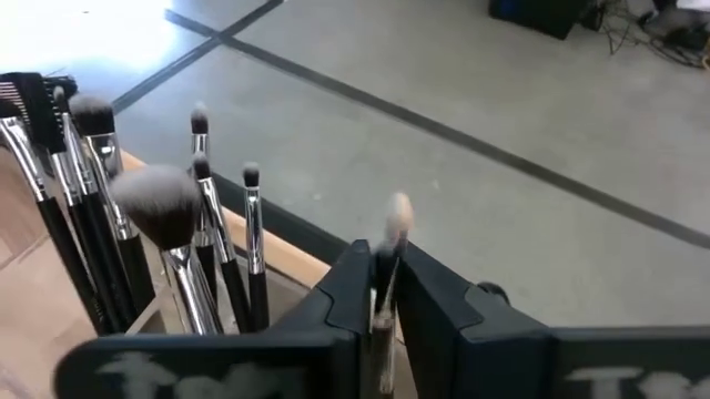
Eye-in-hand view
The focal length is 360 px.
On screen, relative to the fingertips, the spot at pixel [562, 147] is higher.
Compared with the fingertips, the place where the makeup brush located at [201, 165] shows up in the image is higher.
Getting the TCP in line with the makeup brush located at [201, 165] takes 6.1 cm left and 2.3 cm up.
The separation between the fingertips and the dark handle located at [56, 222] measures 12.4 cm.
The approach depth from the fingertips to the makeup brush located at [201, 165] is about 2.0 cm.
